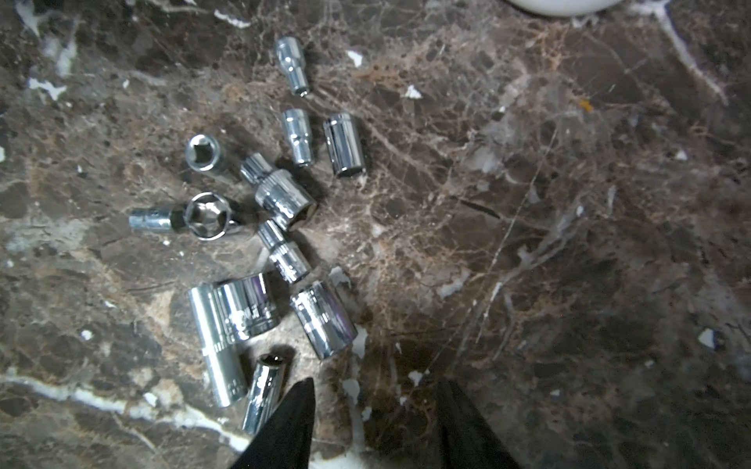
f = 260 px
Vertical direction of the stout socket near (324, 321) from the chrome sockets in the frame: down
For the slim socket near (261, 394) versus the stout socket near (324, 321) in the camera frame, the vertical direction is down.
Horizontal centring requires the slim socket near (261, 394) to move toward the right.
